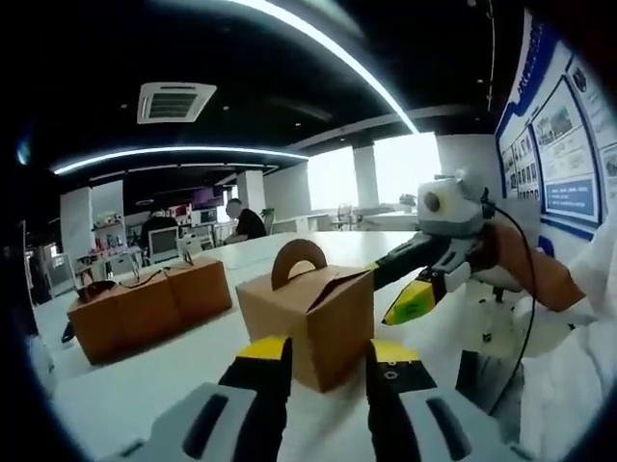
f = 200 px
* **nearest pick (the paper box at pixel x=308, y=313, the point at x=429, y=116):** the paper box at pixel x=308, y=313
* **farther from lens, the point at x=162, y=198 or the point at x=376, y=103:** the point at x=162, y=198
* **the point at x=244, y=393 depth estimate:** 0.05 m
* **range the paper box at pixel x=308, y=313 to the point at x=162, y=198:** 6.52 m
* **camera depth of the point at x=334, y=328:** 0.14 m
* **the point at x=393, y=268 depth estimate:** 0.23 m
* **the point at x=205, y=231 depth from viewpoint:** 3.69 m
